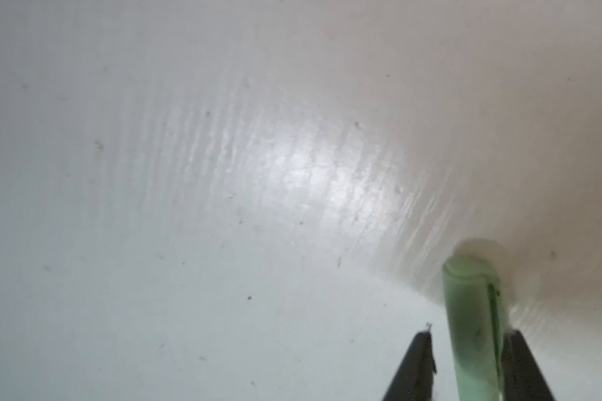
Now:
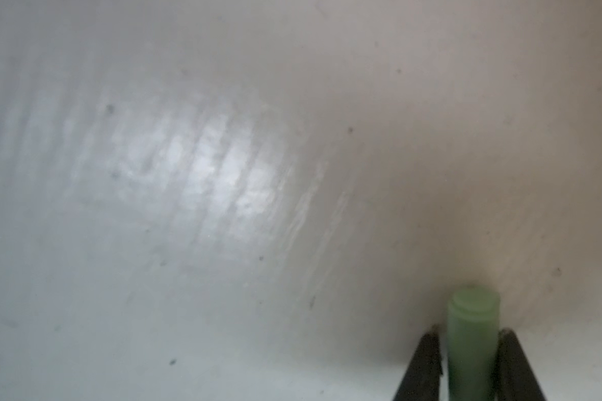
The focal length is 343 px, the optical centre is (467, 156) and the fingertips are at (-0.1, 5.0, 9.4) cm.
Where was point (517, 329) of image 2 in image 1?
[522, 324]
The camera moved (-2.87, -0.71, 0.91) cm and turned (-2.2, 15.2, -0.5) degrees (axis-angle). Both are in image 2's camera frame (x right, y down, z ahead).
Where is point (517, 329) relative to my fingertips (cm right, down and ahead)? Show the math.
Match in image 1: (522, 324)
Lens distortion: small
With the camera's turn undone = (522, 324) rotated by (2.2, -15.2, 0.5) degrees = (429, 307)
Shift in x = 429 - 517 = -88 px
Pixels from centre = 429 - 467 = -38 px
Depth = (focal length * move right - pixels from centre * move ahead) / shift = (343 * (-2.87) - (-38) * 0.91) / (-88) = (-984.41 - (-34.58)) / (-88) = -949.83 / (-88) = 10.8 cm
Right of the camera ~ 1.6 cm
Down from the camera ~ 5.1 cm
Offset = (right, down, depth) - fingertips = (1.6, 5.1, 10.8) - (-0.1, 5.0, 9.4) = (1.7, 0.1, 1.4) cm
Between the fingers? maybe
